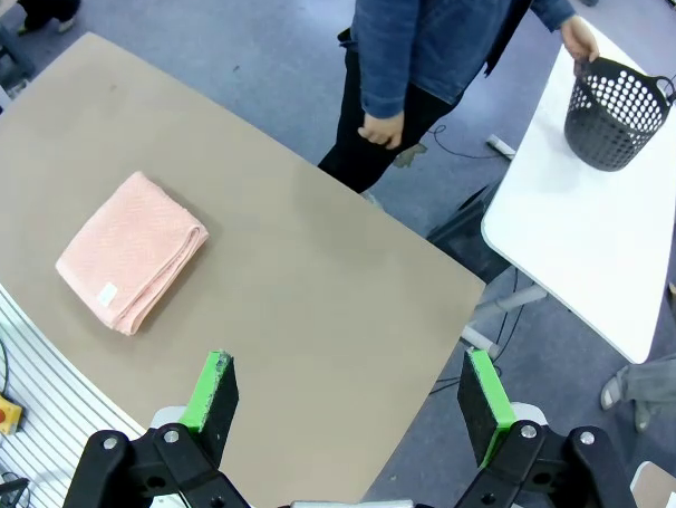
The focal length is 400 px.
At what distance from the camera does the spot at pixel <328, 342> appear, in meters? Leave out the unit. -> 0.71
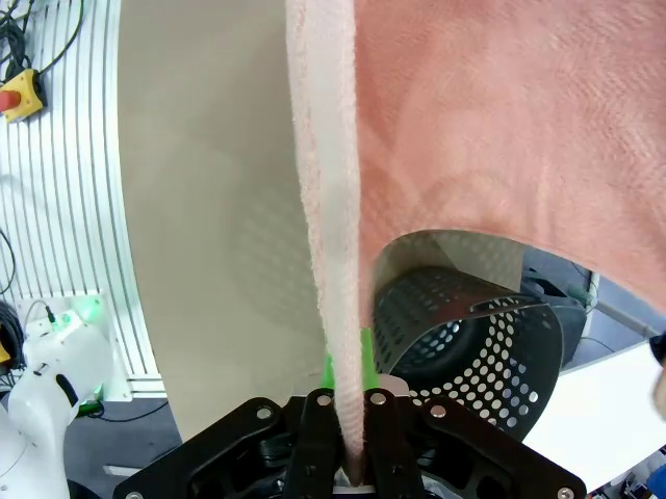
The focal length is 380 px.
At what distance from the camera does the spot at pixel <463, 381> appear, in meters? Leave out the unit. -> 0.55
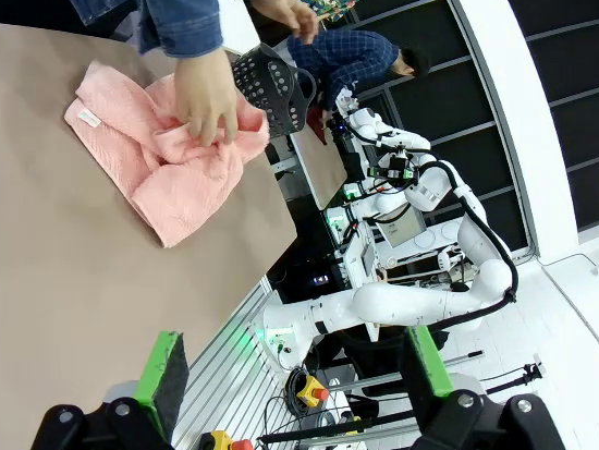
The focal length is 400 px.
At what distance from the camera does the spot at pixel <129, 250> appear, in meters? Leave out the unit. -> 0.56
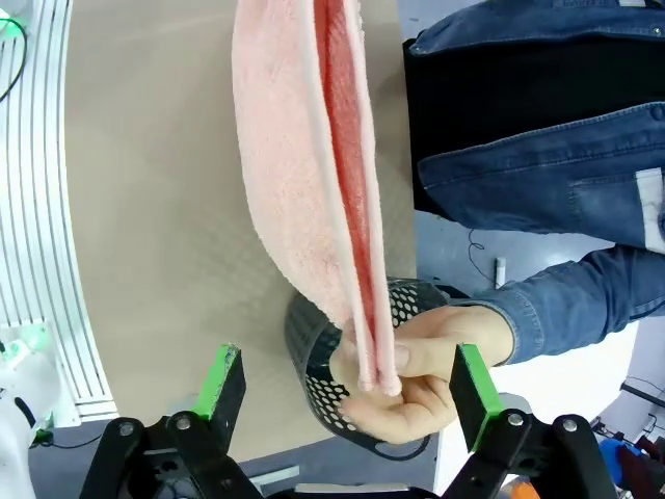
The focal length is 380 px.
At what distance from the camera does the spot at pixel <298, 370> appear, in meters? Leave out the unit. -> 0.50
